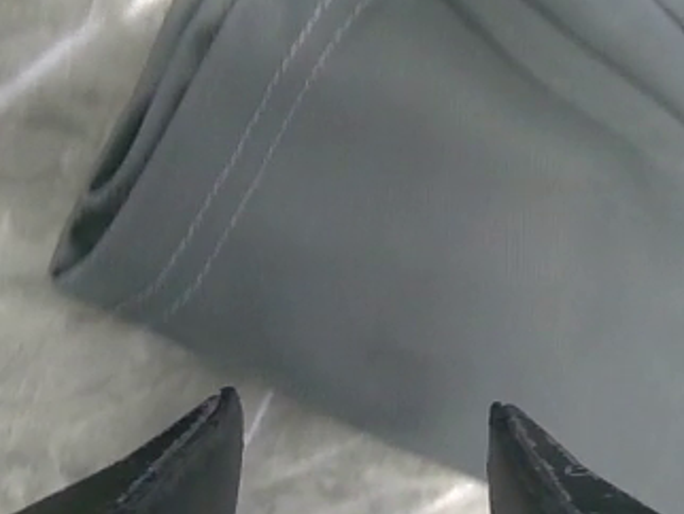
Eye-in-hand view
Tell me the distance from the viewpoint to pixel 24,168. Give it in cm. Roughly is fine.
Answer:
Close to 16 centimeters.
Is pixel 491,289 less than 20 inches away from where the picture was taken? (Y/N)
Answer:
Y
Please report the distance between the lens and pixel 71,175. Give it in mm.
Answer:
The depth is 160 millimeters.
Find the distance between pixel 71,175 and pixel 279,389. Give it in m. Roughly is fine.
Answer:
Approximately 0.06 meters.
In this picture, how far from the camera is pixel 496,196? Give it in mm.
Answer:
Roughly 197 millimeters.
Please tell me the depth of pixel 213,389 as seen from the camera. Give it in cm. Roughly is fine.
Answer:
Roughly 18 centimeters.
